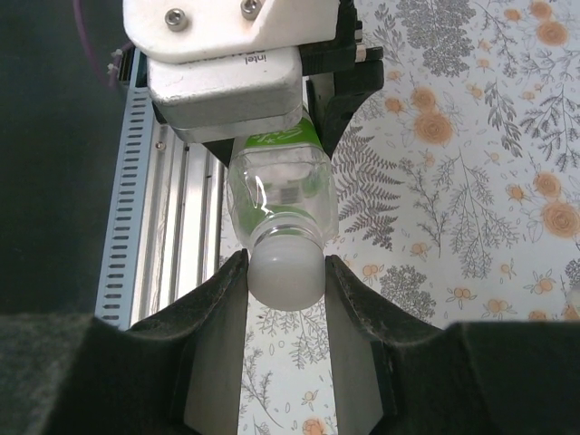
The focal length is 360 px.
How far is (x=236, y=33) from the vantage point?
3.60 inches

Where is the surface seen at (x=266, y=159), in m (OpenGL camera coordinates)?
(-0.012, 0.028, -0.176)

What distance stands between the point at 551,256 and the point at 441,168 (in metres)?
0.148

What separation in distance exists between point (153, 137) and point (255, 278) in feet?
1.214

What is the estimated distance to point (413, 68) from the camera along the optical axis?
0.462 metres

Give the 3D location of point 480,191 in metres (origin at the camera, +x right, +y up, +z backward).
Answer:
(0.216, 0.028, -0.405)

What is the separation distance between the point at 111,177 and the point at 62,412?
1.484 feet

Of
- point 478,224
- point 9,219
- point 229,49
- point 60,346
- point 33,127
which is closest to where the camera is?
point 60,346

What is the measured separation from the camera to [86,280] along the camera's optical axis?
1.296ft

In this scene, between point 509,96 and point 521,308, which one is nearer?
point 521,308

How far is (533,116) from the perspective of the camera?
0.432 metres

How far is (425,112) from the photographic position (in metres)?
0.440

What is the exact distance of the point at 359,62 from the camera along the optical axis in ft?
0.491

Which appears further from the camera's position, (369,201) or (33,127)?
(33,127)

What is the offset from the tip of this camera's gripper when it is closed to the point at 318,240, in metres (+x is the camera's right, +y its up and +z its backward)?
(0.013, 0.009, -0.003)

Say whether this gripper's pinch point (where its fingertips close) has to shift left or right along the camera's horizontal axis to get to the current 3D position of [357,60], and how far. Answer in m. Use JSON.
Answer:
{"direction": "right", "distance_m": 0.029}

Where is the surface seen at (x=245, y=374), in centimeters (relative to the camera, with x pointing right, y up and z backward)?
(-4.7, -16.0, -35.7)

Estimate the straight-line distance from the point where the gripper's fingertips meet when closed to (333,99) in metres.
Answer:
0.078

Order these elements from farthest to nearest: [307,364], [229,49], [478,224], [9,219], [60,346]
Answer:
[9,219] > [478,224] > [307,364] > [229,49] > [60,346]

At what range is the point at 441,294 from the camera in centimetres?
37.2

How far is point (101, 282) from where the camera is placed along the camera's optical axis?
0.393 meters

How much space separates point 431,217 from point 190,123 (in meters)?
0.351

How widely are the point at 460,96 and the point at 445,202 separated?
5.77 inches

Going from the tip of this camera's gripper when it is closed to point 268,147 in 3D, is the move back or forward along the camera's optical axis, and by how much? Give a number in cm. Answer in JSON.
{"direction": "forward", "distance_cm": 3.0}

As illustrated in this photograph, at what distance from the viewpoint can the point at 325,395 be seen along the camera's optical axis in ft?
1.142

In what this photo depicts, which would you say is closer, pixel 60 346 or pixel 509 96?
pixel 60 346

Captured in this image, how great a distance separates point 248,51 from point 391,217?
1.099ft
